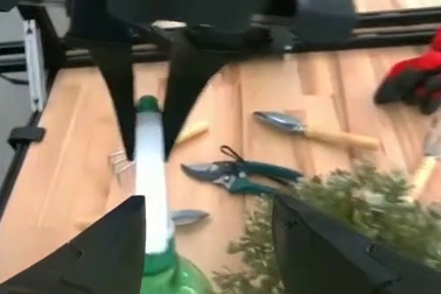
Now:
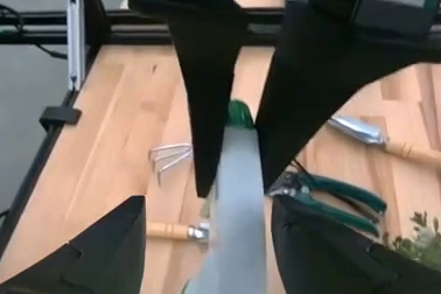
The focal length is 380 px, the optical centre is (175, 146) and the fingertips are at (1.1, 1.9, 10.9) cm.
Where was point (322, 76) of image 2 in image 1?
[194, 75]
